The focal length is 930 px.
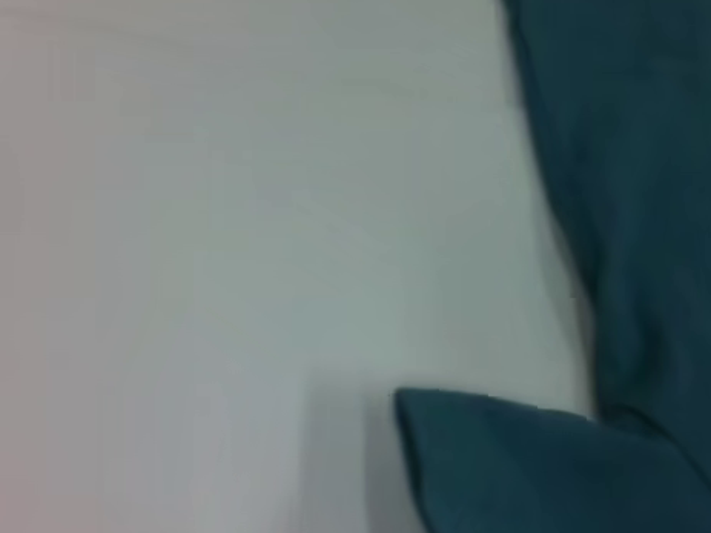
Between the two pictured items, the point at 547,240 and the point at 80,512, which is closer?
the point at 80,512

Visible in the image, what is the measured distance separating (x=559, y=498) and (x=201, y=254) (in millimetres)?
121

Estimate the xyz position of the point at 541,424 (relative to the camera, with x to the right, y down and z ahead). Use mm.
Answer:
(50, 43, 253)

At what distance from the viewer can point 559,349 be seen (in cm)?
29.0

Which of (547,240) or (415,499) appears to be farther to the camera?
(547,240)

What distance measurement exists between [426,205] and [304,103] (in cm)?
5.7

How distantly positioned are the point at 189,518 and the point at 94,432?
32mm

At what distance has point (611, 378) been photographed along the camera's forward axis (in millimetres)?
284

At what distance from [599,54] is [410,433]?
0.22m

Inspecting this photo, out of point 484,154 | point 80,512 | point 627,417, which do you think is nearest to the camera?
point 80,512

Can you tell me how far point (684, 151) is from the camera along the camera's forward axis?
369 millimetres

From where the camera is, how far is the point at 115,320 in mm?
252

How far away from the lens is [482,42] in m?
0.38

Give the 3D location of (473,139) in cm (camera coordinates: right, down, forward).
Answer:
(4.3, -4.7, 34.2)

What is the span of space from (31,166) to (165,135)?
0.139ft

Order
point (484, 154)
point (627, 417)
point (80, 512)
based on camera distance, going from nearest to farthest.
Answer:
point (80, 512), point (627, 417), point (484, 154)

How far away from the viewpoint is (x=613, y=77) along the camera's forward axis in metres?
0.39

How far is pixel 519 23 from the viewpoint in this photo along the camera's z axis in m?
0.40

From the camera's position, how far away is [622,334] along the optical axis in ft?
0.96

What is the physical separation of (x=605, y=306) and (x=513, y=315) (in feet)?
0.10

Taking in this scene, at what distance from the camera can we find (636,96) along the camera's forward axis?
1.261 feet

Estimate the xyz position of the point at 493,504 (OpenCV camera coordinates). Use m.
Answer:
(0.035, 0.060, 0.236)

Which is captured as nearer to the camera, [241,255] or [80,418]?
[80,418]
